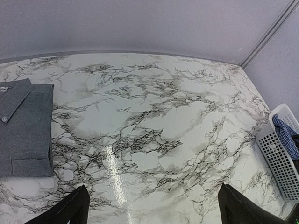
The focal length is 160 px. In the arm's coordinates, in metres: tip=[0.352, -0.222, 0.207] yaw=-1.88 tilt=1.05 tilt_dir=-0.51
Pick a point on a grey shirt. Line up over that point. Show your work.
Grey shirt: at (26, 126)
Spot straight below the gripper: (118, 202)
Error right in the image: about -0.201 m
Error up in the image: about 0.107 m
Image right, in the arm's axes = (cos(yaw), sin(yaw)) = (cos(-1.88), sin(-1.88)) = (-0.304, -0.953)
Image up, in the arm's axes = (-sin(yaw), cos(yaw)) = (0.953, -0.304)
Move = error right * image right + error up * image up = -0.201 * (-0.304, -0.953) + 0.107 * (0.953, -0.304) = (0.163, 0.159) m
Goal = tip + move = (0.352, -0.222) + (0.163, 0.159) = (0.515, -0.063) m
Length of the move = sqrt(0.163^2 + 0.159^2) = 0.228 m
Lined up before moving (within 0.02 m)? 0.228 >= 0.02, so no
